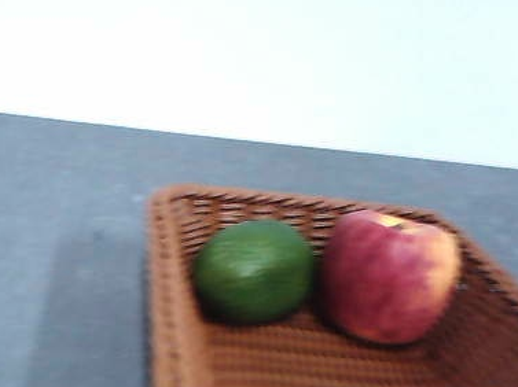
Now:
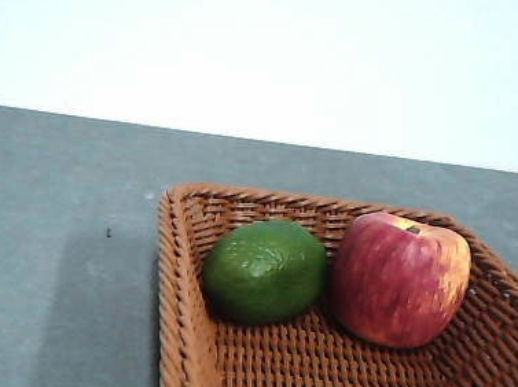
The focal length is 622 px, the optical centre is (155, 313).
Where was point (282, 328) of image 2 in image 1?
[272, 327]
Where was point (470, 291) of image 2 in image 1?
[458, 286]
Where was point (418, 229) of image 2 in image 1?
[404, 227]
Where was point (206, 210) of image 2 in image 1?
[194, 211]
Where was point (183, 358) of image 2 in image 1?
[174, 360]
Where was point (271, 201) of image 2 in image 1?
[258, 201]
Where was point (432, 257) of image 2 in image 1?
[418, 253]
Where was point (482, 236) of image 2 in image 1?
[470, 232]
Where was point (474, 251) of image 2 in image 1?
[461, 247]
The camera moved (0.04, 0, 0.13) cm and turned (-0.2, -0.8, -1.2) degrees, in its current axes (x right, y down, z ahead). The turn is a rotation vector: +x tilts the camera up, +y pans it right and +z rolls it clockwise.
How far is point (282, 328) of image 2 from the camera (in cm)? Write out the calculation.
In image 1: (272, 327)
Lens distortion: small
With the camera's turn undone = (272, 327) rotated by (0.2, 0.8, 1.2) degrees = (281, 327)
Shift in x = 281 - 282 = -1 px, too small to triangulate
Estimated depth ≈ 36.6 cm
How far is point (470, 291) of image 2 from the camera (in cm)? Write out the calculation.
In image 1: (458, 286)
Lens distortion: small
With the camera's turn undone = (458, 286) rotated by (0.2, 0.8, 1.2) degrees = (469, 290)
Shift in x = 469 - 470 = -1 px, too small to triangulate
Estimated depth ≈ 36.1 cm
